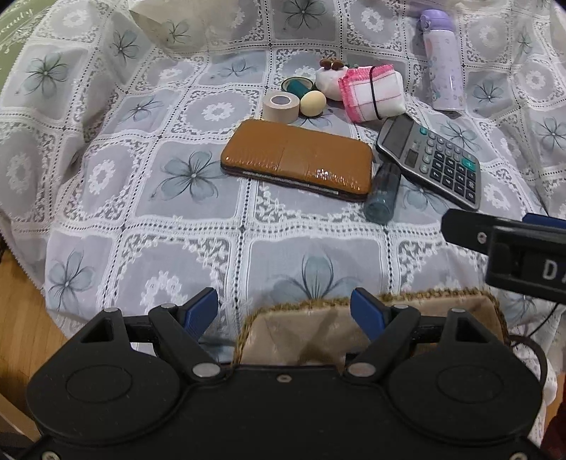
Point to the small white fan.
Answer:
Not in this picture.
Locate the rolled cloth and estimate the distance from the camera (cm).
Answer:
column 371, row 92, 28 cm
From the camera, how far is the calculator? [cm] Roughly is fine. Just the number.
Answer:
27
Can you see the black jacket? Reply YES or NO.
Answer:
NO.
